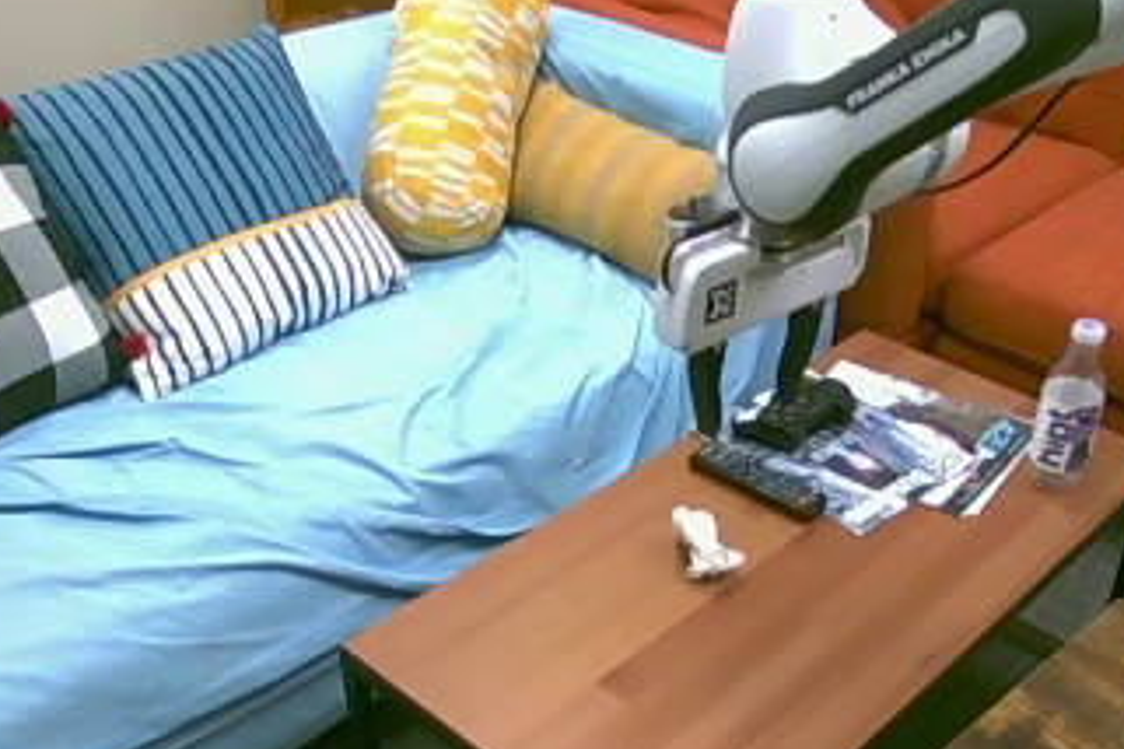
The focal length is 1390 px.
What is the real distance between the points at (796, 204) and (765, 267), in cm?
18.7
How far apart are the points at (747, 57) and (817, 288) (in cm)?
21.4
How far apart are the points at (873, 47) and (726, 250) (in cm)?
17.4
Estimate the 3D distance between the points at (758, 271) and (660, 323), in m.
0.085
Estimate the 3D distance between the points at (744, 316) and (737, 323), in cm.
0.8
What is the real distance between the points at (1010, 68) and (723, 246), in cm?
29.5
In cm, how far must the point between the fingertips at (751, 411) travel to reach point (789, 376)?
4.4
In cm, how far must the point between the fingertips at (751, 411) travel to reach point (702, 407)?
5.7
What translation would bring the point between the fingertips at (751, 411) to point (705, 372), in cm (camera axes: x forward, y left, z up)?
-7.0, 4.2, 2.6
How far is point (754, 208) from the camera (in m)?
0.870
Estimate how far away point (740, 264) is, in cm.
101.0
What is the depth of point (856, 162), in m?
0.818
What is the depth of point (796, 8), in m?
0.908
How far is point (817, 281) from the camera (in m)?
1.082
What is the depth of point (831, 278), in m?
1.092
